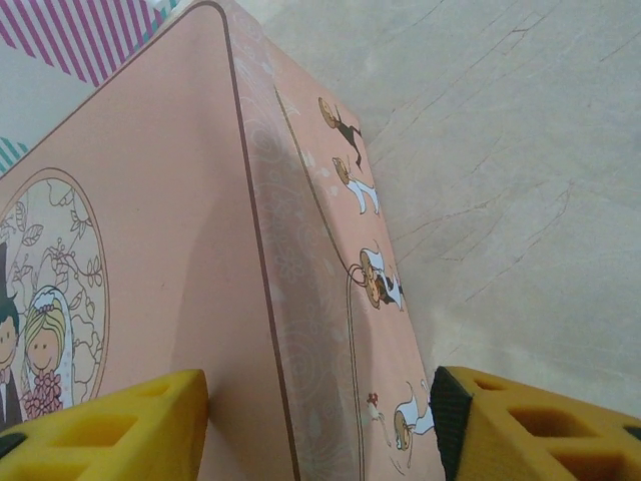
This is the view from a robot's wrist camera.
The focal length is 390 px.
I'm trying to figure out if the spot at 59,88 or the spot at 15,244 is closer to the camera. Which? spot at 15,244
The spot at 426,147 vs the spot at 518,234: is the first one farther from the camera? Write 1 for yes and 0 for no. 1
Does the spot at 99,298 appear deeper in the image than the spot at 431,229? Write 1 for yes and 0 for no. 0
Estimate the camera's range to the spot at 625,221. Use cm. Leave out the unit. 12.4
